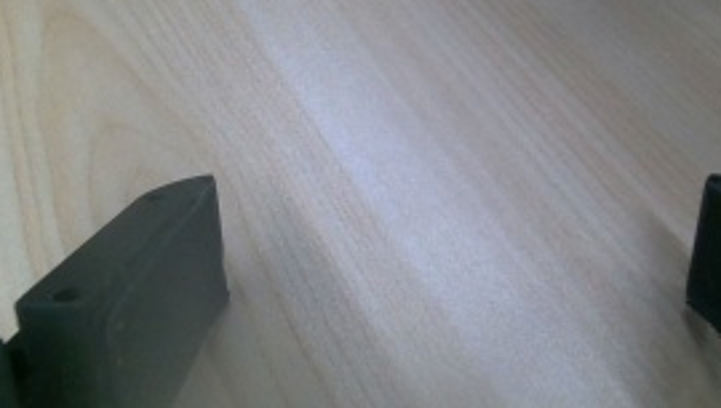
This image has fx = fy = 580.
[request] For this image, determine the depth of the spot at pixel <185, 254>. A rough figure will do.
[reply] 8 centimeters
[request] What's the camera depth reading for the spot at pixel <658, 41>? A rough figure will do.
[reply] 12 centimeters
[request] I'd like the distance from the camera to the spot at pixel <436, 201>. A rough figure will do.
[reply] 11 centimeters
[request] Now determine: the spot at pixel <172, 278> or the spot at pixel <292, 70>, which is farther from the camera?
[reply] the spot at pixel <292, 70>
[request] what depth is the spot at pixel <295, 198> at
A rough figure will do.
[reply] 11 centimeters
